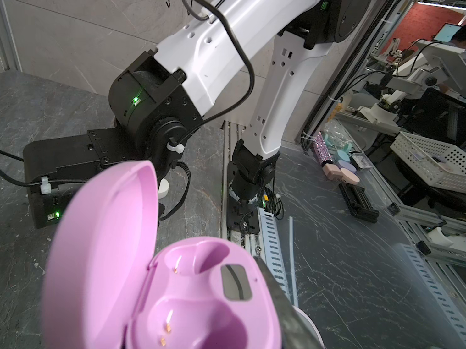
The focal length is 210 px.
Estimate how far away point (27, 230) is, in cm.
34.4
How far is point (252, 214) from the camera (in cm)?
47.4
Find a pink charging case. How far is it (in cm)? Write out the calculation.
Pixel: (175, 309)
Edge pixels: (48, 256), (250, 256)
Size in pixels = 250 - 48 = 202 px
Actual size ≈ 5.8 cm
Distance from the camera = focal length · actual size / size in pixels = 210 · 5.8 / 202 = 6.0 cm
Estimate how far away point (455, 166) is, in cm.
100.7
